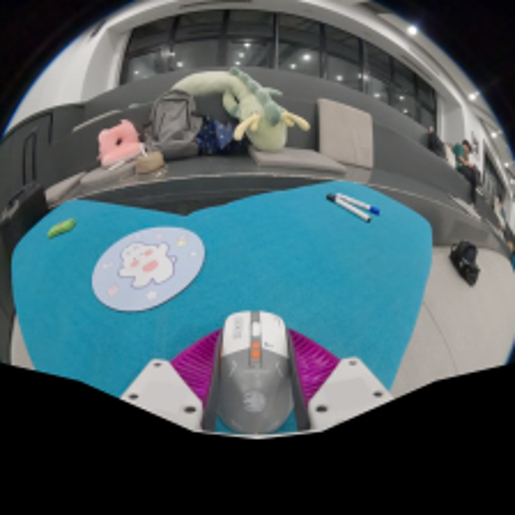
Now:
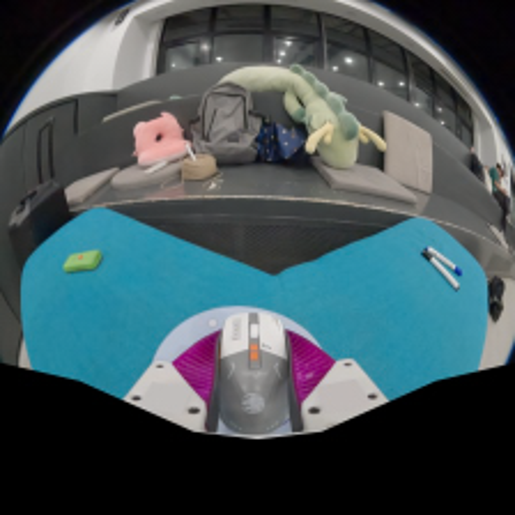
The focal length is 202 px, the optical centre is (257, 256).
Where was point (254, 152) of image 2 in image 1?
[195, 147]
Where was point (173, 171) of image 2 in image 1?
[129, 167]
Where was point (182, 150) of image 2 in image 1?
[137, 150]
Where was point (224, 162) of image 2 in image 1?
[171, 157]
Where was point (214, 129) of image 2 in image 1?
[163, 131]
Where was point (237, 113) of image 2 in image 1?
[182, 115]
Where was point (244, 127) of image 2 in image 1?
[187, 126]
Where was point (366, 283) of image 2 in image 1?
[257, 213]
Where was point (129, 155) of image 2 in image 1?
[95, 158]
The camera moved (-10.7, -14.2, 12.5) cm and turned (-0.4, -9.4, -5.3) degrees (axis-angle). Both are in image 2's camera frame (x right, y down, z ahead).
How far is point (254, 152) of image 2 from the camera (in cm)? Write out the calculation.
In image 1: (195, 147)
Lens distortion: too large to triangulate
Depth by eye ~ 85.9 cm
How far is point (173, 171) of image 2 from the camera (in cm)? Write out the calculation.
In image 1: (129, 167)
Lens distortion: too large to triangulate
Depth by eye ~ 74.2 cm
